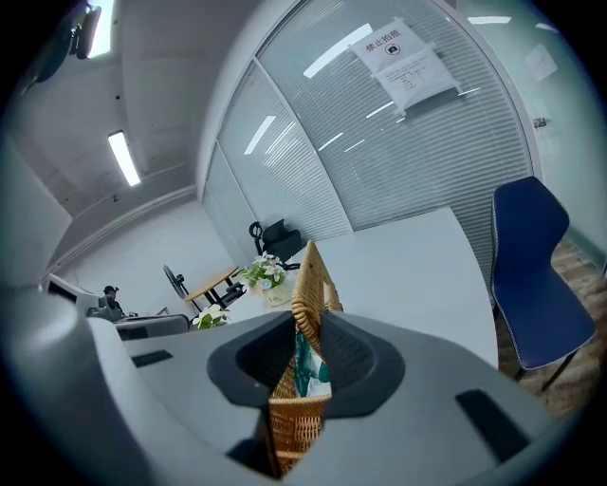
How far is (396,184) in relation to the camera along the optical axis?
0.647 meters

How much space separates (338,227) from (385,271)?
61.9 cm

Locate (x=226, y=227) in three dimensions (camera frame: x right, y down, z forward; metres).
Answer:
(-1.530, -0.261, 2.522)

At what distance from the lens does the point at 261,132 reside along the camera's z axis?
3.321 feet

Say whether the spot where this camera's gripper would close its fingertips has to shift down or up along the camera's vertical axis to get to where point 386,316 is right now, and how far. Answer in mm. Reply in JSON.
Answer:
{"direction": "down", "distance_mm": 109}

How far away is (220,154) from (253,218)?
3.336 ft

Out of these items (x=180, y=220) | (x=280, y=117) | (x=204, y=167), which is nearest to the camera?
(x=280, y=117)

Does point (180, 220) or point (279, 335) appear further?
point (180, 220)

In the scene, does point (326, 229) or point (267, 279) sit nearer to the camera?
point (267, 279)

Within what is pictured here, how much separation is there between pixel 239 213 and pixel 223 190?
0.504 meters

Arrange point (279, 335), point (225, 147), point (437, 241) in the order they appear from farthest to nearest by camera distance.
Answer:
point (225, 147)
point (437, 241)
point (279, 335)

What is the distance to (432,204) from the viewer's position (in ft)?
1.870

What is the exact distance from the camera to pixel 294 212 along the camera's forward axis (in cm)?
119.5

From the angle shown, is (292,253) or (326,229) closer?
(326,229)

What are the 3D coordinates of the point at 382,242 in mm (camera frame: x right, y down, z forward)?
(332, 7, 577)

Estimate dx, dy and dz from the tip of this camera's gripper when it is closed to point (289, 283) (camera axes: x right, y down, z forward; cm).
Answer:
(-5.6, 11.1, 43.0)

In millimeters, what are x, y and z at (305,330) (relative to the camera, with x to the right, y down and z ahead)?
(0, 70, 101)

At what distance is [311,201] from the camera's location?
1.033 m

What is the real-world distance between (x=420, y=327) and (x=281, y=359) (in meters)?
0.264

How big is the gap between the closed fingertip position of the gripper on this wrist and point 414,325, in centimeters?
25.7

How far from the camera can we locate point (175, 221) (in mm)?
2711

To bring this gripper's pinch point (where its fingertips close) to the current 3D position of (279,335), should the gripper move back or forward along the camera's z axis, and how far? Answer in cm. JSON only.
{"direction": "back", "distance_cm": 2.2}

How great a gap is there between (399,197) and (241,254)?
267.8 centimetres

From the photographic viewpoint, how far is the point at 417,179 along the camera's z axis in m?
0.571

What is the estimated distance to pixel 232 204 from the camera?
1.897 metres

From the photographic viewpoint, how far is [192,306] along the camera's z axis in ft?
8.385

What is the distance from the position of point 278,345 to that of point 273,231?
50.76 inches
